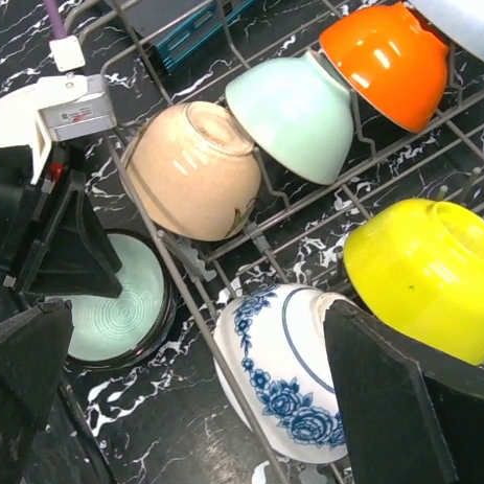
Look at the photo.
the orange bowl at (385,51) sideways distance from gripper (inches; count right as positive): +5
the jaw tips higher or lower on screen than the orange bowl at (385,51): lower
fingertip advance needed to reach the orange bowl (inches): 10
